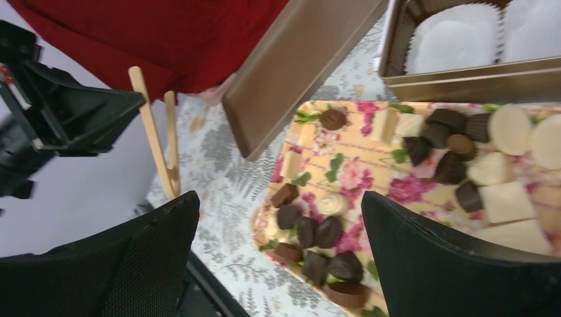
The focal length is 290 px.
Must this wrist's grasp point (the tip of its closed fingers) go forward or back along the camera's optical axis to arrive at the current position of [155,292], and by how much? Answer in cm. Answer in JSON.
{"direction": "back", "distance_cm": 5.1}

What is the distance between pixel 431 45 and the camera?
0.296 metres

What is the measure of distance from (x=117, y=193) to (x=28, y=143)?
20.64 inches

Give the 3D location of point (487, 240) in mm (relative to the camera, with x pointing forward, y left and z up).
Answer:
(206, -148, -57)

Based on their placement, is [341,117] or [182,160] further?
[182,160]

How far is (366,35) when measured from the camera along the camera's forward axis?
376 mm

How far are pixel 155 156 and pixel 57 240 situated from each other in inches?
24.55

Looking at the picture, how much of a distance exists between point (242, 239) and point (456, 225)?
0.289 m

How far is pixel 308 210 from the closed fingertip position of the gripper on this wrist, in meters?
0.208

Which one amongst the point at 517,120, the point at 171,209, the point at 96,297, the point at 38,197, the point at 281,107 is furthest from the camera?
the point at 38,197

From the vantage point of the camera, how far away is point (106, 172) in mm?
729

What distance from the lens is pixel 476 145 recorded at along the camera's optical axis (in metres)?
0.240

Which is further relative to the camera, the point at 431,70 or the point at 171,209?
the point at 431,70

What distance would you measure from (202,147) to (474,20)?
504 mm

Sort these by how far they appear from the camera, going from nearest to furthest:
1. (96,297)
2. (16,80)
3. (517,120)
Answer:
1. (96,297)
2. (517,120)
3. (16,80)

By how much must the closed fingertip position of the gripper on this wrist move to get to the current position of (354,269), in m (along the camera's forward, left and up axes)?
(0.127, -0.070, -0.086)

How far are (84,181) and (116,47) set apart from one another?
37.5cm

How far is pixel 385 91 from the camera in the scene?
0.330 meters

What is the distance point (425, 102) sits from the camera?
0.276 metres

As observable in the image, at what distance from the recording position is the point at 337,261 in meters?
0.284

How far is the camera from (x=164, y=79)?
53.1cm

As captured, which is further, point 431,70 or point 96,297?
point 431,70

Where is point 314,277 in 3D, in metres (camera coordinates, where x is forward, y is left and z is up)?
(0.297, -0.033, -0.120)

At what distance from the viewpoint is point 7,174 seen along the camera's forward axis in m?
0.292

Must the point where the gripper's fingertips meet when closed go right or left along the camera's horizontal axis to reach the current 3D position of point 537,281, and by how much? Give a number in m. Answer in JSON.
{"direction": "right", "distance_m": 0.045}

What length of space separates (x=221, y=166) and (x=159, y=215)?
43.7cm

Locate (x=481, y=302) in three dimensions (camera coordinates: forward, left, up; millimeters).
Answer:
(62, -43, -31)
